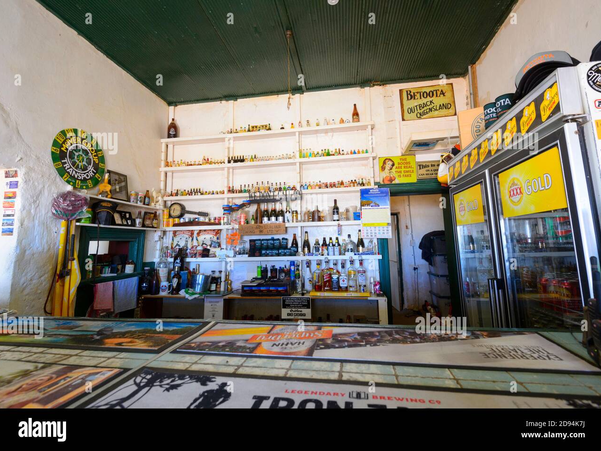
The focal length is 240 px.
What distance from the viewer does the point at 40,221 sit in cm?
237

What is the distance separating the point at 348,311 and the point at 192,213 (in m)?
2.93

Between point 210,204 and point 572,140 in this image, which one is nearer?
point 572,140

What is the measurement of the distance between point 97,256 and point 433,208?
6055mm

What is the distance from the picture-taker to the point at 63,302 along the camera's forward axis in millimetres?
2425

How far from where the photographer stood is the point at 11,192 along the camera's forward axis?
2.24 m

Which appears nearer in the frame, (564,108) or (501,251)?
(564,108)

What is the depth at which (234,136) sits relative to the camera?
389 centimetres

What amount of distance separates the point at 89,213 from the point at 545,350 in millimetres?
3886

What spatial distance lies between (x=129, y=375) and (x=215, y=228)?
3203 millimetres

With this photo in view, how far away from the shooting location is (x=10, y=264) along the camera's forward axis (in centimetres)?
216

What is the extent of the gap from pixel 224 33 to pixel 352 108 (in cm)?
208

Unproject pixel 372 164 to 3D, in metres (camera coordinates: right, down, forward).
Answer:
(1.09, -0.93, 3.60)

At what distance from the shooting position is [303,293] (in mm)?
3367

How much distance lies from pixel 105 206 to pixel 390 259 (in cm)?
555

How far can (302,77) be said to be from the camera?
12.1ft

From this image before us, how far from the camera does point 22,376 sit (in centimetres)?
72

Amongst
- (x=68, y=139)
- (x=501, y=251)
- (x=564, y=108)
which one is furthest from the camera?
(x=68, y=139)

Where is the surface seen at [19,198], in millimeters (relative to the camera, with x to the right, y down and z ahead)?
(-2618, -255, 2233)
